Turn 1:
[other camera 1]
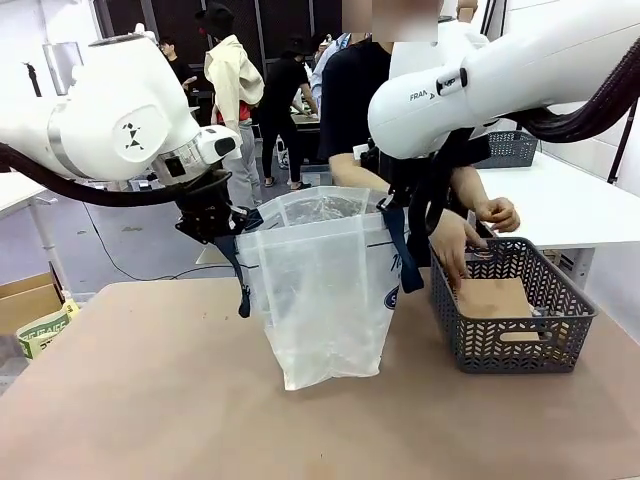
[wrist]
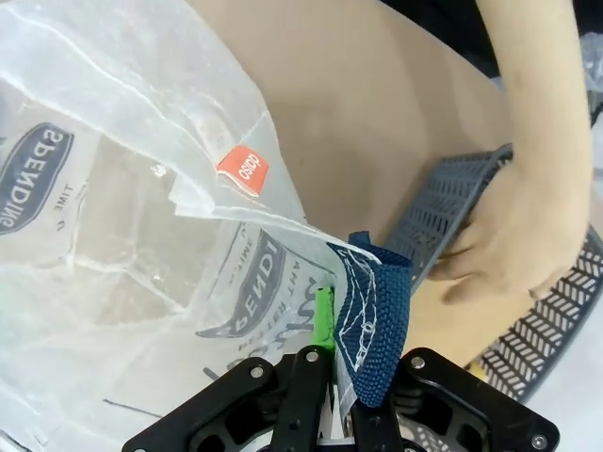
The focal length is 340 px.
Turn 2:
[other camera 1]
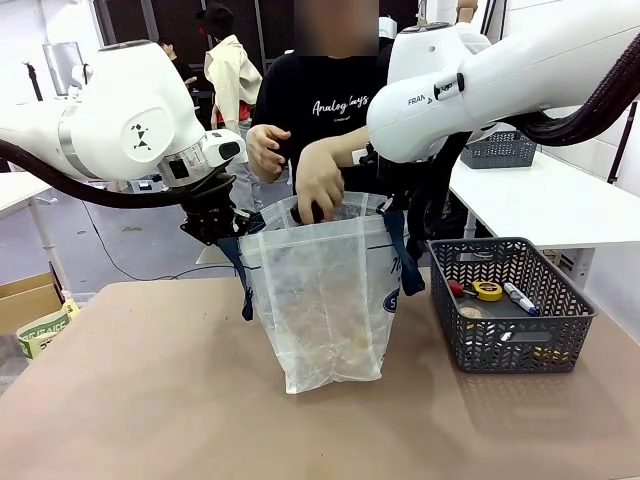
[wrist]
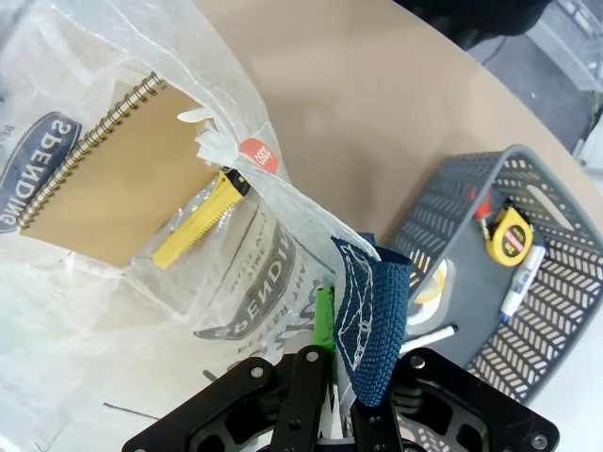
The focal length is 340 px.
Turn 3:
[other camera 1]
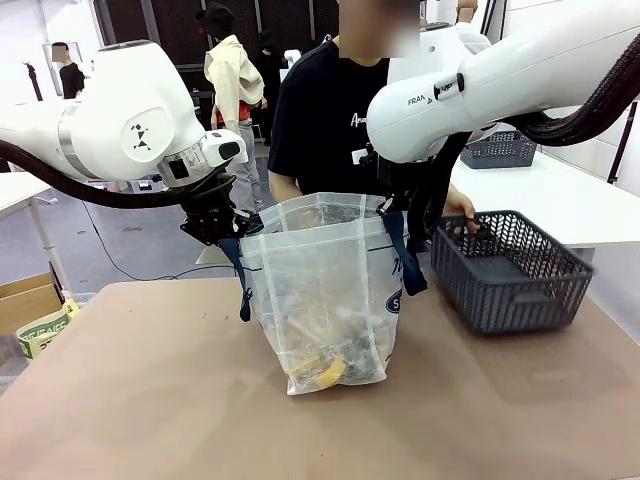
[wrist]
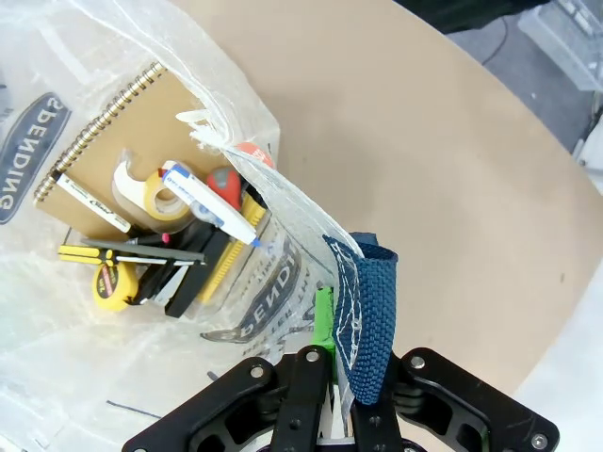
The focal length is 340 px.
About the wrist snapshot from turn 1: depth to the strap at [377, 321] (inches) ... 3.6
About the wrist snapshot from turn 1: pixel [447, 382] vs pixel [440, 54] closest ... pixel [447, 382]
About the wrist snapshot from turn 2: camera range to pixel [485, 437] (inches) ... 2.6
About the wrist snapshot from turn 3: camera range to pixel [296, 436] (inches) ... 2.8
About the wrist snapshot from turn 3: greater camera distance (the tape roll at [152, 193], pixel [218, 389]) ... tape roll at [152, 193]
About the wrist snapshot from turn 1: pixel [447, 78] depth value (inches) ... 13.4
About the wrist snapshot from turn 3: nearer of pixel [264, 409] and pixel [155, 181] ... pixel [264, 409]
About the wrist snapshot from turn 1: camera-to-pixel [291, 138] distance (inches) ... 14.2
